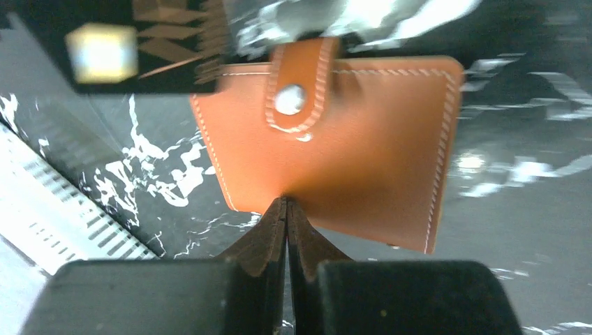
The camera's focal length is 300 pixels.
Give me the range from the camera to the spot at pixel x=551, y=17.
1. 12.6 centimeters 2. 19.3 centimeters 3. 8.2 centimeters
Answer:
3
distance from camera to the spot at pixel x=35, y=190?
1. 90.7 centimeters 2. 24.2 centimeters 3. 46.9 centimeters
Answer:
2
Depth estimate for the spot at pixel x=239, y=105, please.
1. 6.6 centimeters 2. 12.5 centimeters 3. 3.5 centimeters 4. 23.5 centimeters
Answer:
2
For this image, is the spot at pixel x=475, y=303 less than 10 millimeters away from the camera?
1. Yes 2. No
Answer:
2
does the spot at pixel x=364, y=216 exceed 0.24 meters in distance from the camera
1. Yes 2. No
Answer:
2
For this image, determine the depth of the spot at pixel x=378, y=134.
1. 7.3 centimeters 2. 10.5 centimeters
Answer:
2
